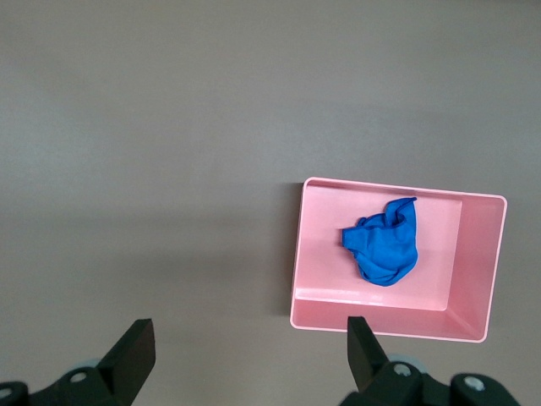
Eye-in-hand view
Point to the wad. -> (385, 242)
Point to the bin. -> (380, 315)
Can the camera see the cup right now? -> Nope.
